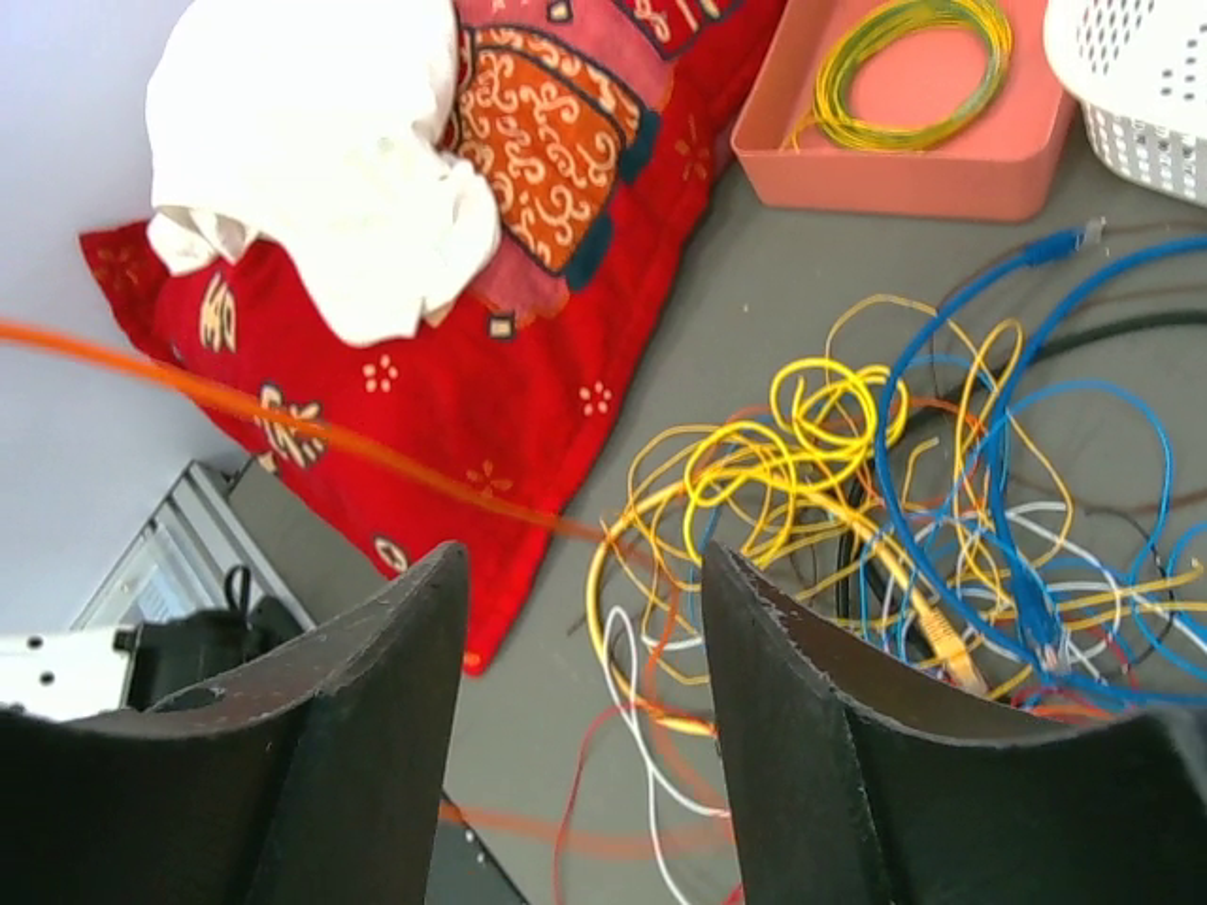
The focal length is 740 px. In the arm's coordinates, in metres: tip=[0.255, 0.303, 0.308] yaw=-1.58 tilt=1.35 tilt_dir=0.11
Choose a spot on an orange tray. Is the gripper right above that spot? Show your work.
Orange tray: pixel (991, 174)
Where the gripper would land: (844, 715)
Error right in the image ≈ 0.127 m
Error up in the image ≈ 0.266 m
Image right, in the arm's axes = (cos(yaw), sin(yaw)) = (cos(-1.58), sin(-1.58)) = (-0.009, -1.000)
Image up, in the arm's axes = (-sin(yaw), cos(yaw)) = (1.000, -0.009)
Move = error right · image right + error up · image up = 0.127 · (-0.009, -1.000) + 0.266 · (1.000, -0.009) = (0.265, -0.129) m
New position = tip + move = (0.255, 0.303) + (0.265, -0.129) = (0.520, 0.174) m
Length of the move = √(0.265² + (-0.129)²) = 0.295 m
Lined up (within 0.02 m)? 0.295 ≥ 0.02, so no
